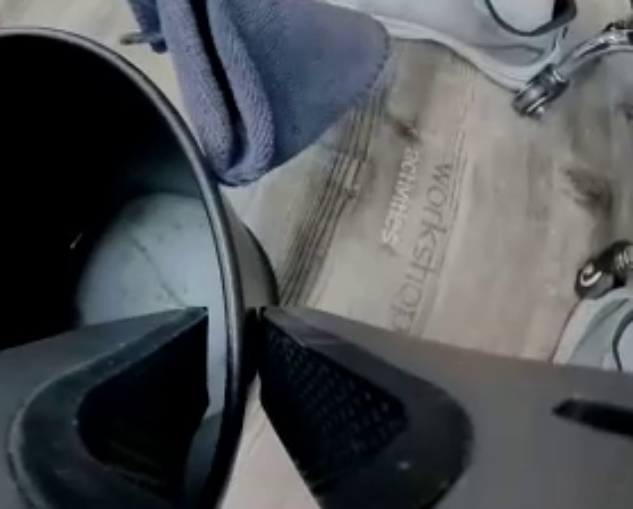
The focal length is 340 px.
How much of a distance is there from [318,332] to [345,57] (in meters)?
0.08

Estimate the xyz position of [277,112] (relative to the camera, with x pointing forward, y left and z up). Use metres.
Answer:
(0.093, 0.010, 0.041)

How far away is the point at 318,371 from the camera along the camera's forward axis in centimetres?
8.5

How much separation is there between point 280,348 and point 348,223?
0.838 feet

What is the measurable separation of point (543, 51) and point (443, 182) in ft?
0.62

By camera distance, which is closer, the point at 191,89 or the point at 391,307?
the point at 191,89

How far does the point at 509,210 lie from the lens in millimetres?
359

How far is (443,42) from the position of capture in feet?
1.19

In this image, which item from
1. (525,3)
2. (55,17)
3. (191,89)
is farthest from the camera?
(55,17)

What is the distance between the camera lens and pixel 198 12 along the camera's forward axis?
0.233ft

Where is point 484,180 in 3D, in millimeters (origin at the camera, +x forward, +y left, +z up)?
(361, -182, 70)

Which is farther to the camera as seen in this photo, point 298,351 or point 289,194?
point 289,194

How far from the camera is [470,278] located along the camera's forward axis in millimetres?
348

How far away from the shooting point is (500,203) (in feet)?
1.18

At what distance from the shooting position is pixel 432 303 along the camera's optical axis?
13.51 inches

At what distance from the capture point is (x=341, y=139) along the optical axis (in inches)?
13.92

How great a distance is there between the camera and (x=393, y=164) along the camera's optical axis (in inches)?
13.98

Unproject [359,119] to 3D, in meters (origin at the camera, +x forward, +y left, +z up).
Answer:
(0.358, -0.051, 0.143)

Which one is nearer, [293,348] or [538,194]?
[293,348]

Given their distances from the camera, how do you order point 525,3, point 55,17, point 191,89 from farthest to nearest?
1. point 55,17
2. point 525,3
3. point 191,89

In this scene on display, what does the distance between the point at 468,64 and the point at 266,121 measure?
0.40m

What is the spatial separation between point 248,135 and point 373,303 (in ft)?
0.89

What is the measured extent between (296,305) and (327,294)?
0.03 meters
